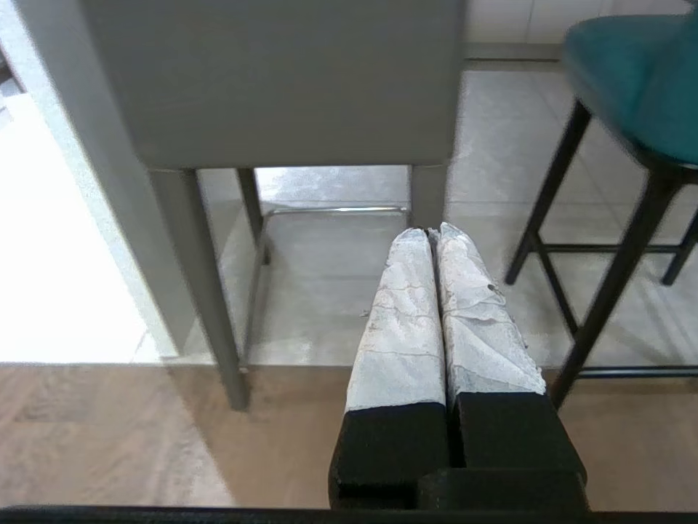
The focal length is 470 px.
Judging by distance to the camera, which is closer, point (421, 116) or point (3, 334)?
point (421, 116)

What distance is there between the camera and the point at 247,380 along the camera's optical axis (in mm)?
982

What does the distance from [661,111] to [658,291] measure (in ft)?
2.50

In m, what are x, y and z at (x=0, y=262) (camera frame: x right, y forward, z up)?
(-0.901, 1.299, -0.001)

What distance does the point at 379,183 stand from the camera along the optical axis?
1524mm

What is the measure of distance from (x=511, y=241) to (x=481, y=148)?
0.53 metres

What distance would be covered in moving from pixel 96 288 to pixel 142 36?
2.929ft

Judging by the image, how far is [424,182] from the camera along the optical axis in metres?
0.58

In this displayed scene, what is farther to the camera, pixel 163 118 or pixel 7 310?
pixel 7 310

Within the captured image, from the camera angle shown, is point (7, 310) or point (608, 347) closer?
point (608, 347)

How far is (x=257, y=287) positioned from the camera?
1180mm

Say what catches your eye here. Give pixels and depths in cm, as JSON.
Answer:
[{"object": "grey stool", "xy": [271, 81], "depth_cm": 49.9}]

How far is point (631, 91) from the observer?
0.56m

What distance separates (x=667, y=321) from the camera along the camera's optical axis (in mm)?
1031

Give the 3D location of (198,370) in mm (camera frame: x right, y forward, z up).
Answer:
(-308, 1007, -226)

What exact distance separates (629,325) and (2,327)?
142.8 cm

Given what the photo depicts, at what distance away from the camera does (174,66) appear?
494 millimetres

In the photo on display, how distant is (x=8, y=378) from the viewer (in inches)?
40.29
